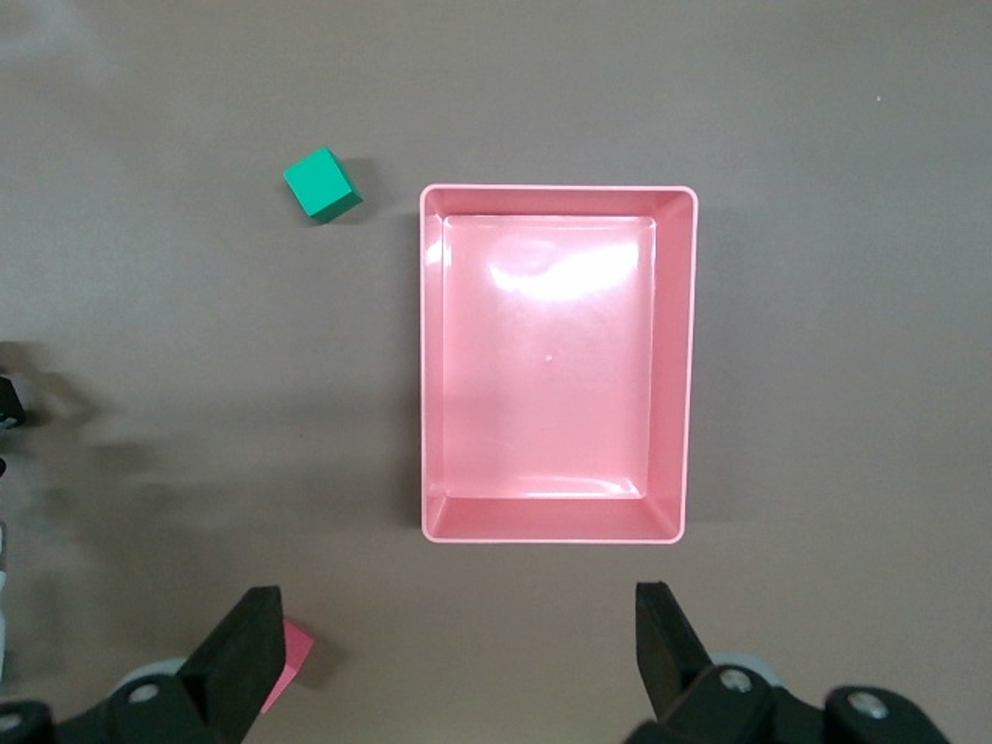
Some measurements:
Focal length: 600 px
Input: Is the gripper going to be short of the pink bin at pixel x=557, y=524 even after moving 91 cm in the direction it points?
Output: no
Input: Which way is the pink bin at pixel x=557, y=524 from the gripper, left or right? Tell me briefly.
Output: The pink bin at pixel x=557, y=524? right.
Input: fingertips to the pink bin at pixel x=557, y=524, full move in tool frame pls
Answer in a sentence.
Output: It's 7.1 cm to the right, 13.8 cm down and 41.7 cm forward.
